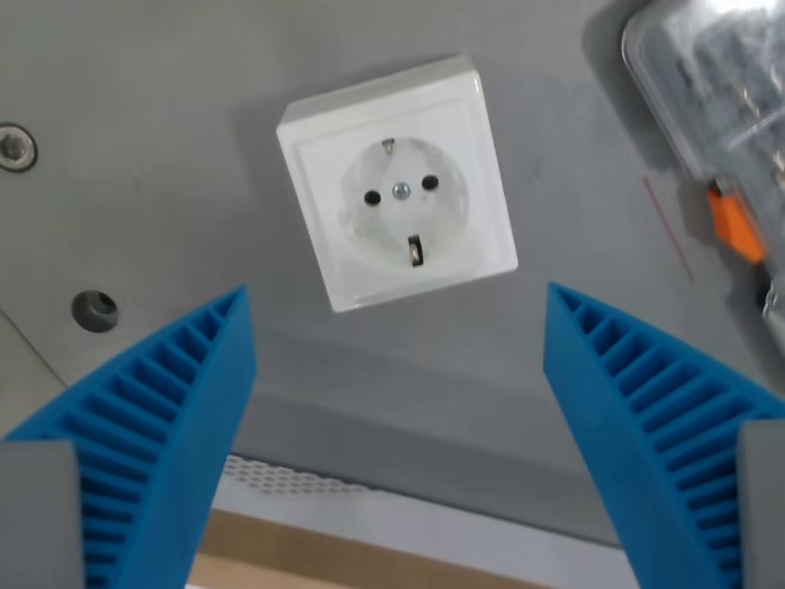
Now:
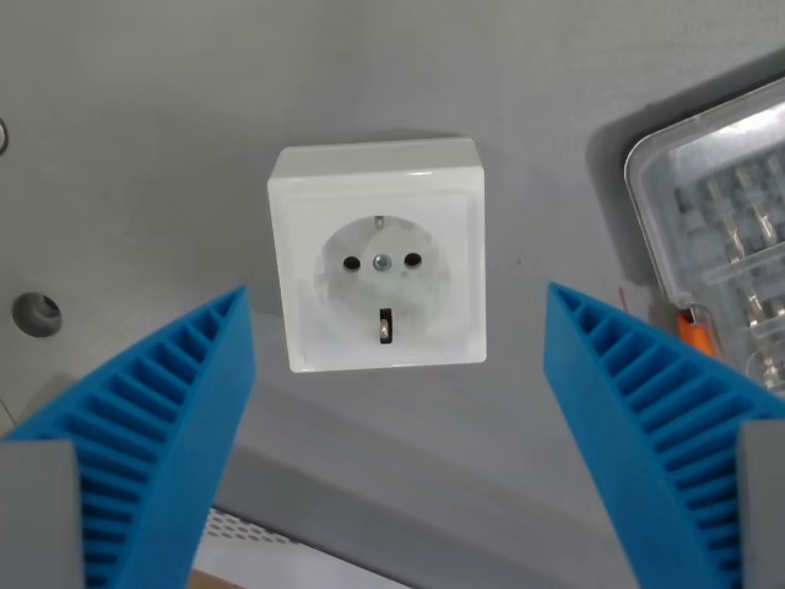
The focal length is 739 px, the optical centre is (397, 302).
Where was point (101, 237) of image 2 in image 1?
[136, 226]
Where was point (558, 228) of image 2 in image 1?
[569, 128]
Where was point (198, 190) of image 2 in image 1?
[216, 162]
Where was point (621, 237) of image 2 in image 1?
[633, 123]
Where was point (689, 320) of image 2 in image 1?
[718, 194]
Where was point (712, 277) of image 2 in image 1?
[731, 143]
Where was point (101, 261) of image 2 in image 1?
[141, 250]
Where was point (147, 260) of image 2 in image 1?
[183, 240]
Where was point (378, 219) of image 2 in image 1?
[386, 143]
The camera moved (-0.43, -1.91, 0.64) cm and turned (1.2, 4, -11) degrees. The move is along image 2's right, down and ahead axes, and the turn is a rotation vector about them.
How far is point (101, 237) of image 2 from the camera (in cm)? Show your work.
Same point in image 1: (136, 226)
Lens distortion: small
With the camera's turn undone = (136, 226) rotated by (-1.2, -4, 11) degrees = (96, 185)
Disparity in y = 185 − 237 = -52 px
Pixels from centre = 185 − 302 = -117 px
Depth = (focal length × move down − pixels from centre × move ahead) / disparity = (739 × (-1.91) − (-117) × 0.64) / (-52) = (-1411.49 − (-74.88)) / (-52) = -1336.61 / (-52) = 25.7 cm
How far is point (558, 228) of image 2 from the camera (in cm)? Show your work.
Same point in image 1: (569, 128)
Lens distortion: small
With the camera's turn undone = (569, 128) rotated by (-1.2, -4, 11) degrees = (543, 177)
Disparity in y = 177 − 228 = -51 px
Pixels from centre = 177 − 302 = -125 px
Depth = (focal length × move down − pixels from centre × move ahead) / disparity = (739 × (-1.91) − (-125) × 0.64) / (-51) = (-1411.49 − (-80)) / (-51) = -1331.49 / (-51) = 26.1 cm
